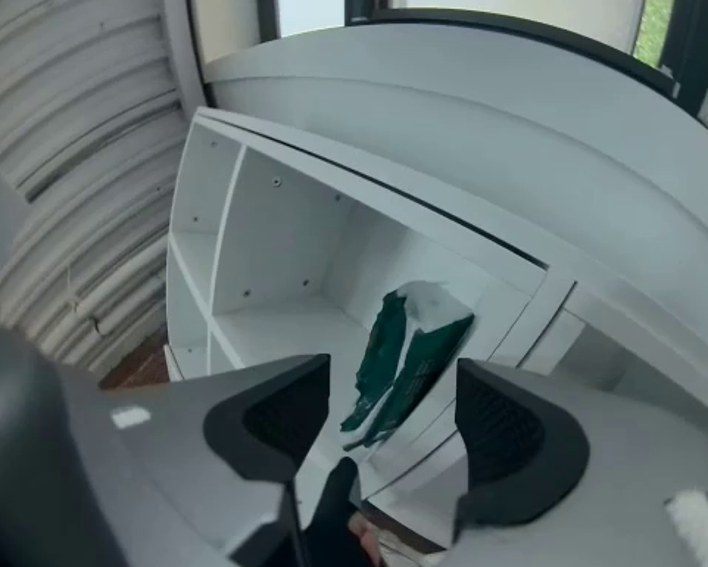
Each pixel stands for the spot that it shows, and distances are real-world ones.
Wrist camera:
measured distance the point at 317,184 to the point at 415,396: 31.0 centimeters
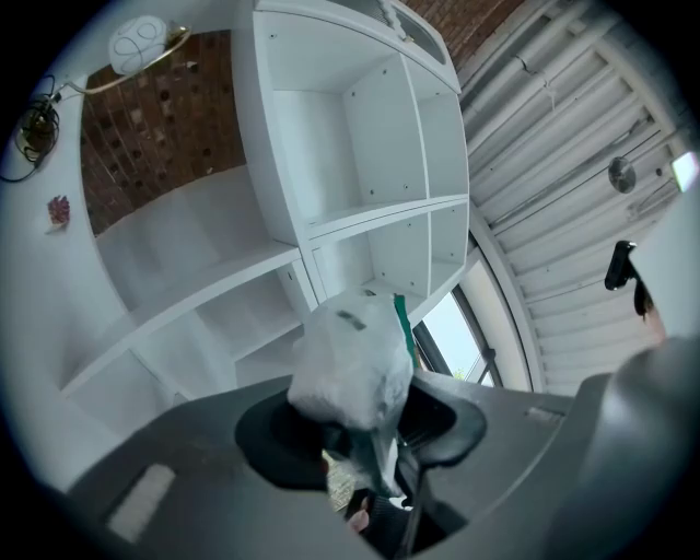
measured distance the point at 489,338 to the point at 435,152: 161.6 centimeters
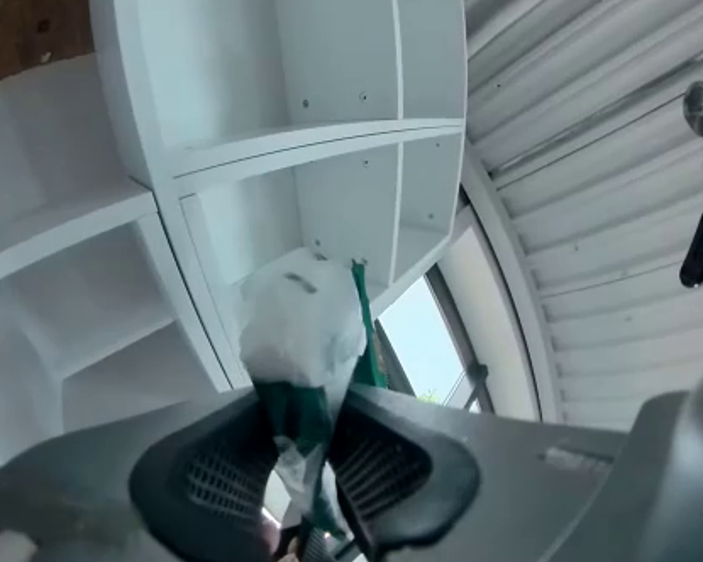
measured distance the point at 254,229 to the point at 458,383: 160.5 centimeters
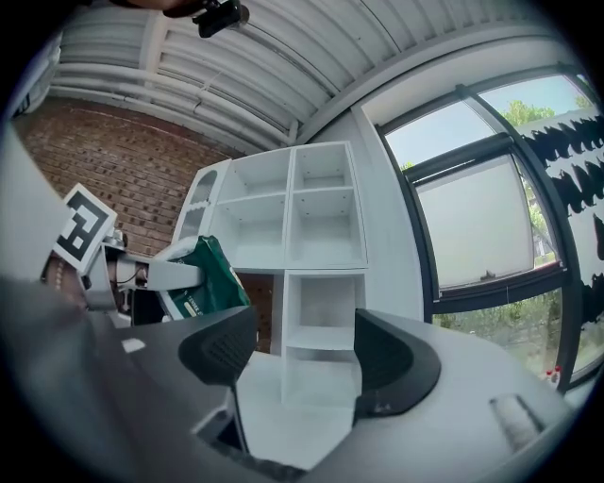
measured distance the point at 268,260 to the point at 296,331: 38.7 centimeters
